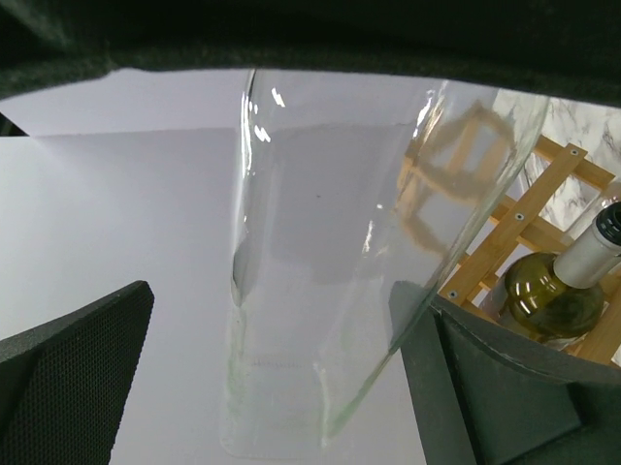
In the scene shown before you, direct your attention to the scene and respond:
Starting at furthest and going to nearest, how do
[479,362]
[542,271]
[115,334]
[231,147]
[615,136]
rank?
[231,147] > [615,136] > [542,271] > [115,334] > [479,362]

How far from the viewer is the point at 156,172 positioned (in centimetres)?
78.0

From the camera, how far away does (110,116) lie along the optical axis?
2.578 feet

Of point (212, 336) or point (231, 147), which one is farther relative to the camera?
point (231, 147)

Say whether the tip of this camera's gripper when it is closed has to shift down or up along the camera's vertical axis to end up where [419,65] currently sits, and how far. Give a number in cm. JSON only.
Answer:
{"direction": "up", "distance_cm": 4.1}

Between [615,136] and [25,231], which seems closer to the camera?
[615,136]

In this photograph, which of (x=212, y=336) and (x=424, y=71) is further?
(x=212, y=336)

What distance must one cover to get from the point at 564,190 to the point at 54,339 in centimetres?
65.8

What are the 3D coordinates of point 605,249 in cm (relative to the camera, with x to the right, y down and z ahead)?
(18.2, 1.1, 26.4)

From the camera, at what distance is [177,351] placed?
639 mm

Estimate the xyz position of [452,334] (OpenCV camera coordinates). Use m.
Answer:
(0.033, 0.024, 0.100)

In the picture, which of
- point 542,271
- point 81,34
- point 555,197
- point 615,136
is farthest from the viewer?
point 555,197

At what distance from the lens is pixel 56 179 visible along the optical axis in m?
0.781

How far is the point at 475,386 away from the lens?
89mm

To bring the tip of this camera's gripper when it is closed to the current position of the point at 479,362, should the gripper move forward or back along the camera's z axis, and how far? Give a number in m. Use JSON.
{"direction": "back", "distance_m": 0.061}

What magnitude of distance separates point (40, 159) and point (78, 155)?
0.077m

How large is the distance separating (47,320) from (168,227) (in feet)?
0.804

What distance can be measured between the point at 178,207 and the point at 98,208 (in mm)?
151

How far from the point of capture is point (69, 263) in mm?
704

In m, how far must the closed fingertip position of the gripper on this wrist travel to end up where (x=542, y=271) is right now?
0.261

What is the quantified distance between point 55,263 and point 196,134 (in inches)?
13.64

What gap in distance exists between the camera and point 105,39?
0.043m

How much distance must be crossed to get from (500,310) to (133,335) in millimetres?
317

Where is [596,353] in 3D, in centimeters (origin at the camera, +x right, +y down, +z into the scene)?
(21.3, 9.0, 31.9)

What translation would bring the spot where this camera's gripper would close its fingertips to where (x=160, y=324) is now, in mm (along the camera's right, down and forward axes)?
(-225, 126, 509)

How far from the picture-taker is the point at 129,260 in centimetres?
70.3

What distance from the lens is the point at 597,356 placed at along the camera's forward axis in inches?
12.50
